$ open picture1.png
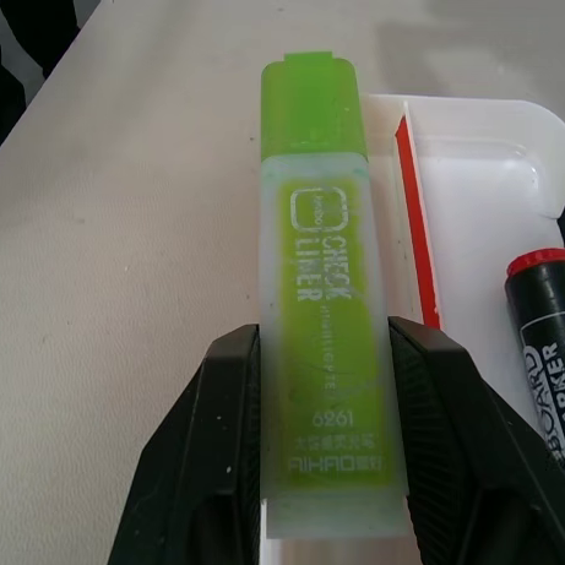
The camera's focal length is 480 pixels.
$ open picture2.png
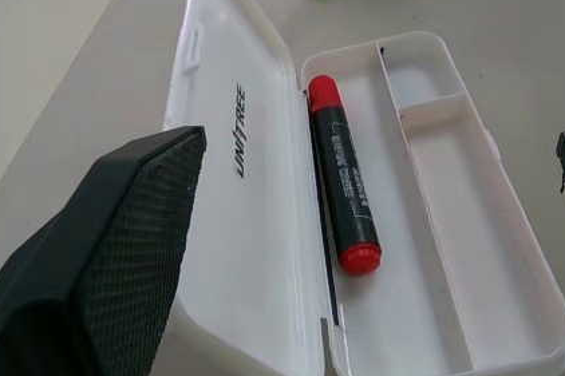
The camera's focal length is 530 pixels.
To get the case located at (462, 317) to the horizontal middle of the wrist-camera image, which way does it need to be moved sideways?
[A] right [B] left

[B] left

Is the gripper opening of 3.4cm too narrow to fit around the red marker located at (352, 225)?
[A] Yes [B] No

[B] No

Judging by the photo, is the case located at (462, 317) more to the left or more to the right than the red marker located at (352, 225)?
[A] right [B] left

[A] right

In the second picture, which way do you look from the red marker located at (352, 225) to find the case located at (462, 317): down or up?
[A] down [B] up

[A] down

